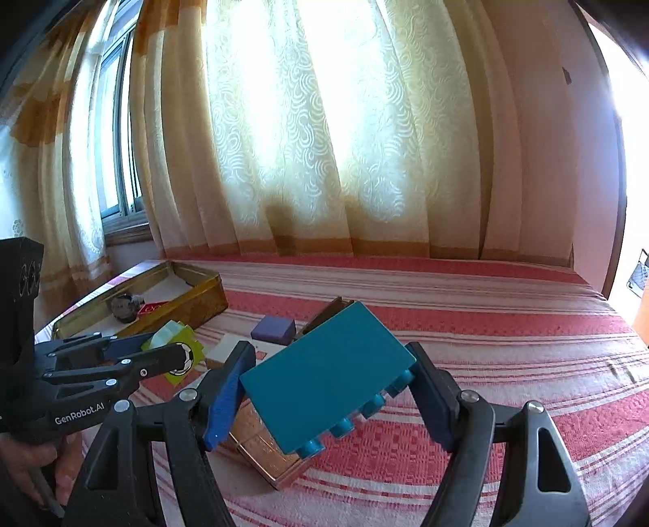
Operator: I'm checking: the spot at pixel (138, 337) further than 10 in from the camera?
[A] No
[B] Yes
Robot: A
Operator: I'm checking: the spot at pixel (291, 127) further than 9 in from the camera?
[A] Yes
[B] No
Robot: A
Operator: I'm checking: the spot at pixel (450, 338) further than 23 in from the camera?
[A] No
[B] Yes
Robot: A
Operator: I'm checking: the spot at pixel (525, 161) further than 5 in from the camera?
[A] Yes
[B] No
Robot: A
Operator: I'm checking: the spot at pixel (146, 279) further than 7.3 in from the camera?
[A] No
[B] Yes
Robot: B
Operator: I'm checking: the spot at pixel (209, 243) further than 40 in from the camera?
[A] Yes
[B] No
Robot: B
